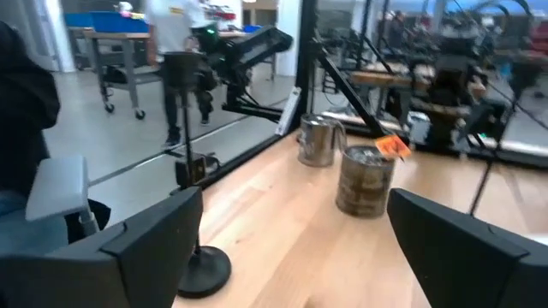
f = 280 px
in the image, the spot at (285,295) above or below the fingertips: Below
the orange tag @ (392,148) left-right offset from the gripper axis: Right: 16.7 cm
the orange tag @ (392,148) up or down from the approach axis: Down
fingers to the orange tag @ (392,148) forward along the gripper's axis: 29.3 cm
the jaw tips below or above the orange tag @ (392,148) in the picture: Below
